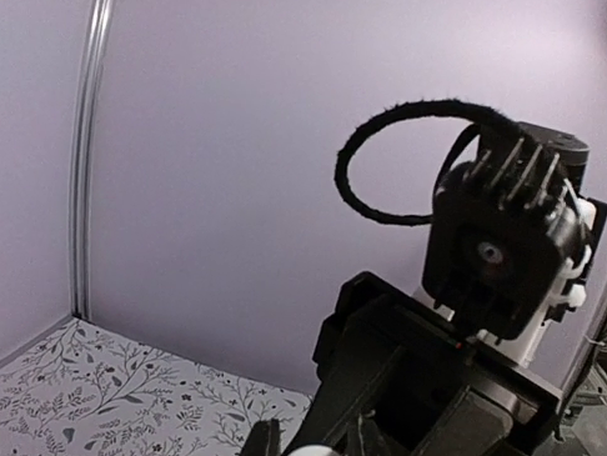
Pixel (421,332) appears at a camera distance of 5.8 inches.
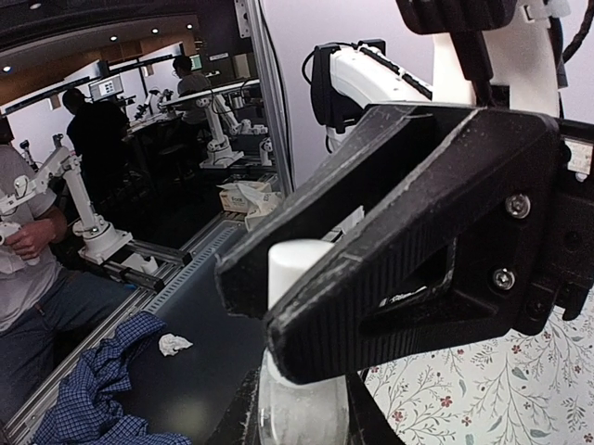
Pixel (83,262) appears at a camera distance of 33.9 inches.
